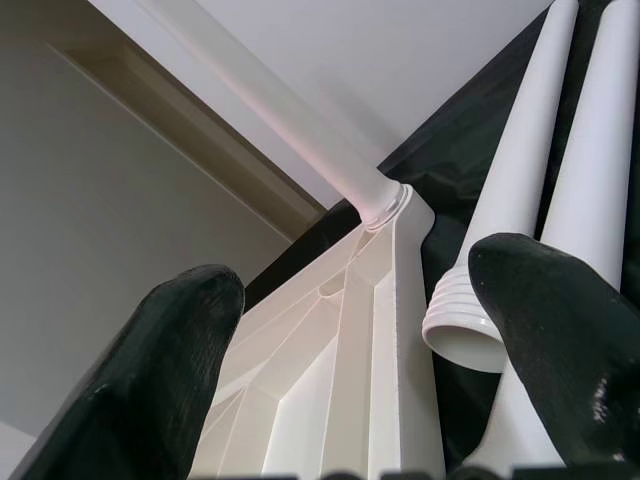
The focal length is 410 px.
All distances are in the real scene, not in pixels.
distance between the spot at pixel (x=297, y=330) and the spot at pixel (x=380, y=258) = 3.5 in
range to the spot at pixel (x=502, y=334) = 3.6 in
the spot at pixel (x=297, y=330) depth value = 13.0 in
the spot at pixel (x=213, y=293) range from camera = 3.3 in
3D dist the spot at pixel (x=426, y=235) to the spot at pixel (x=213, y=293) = 10.4 in
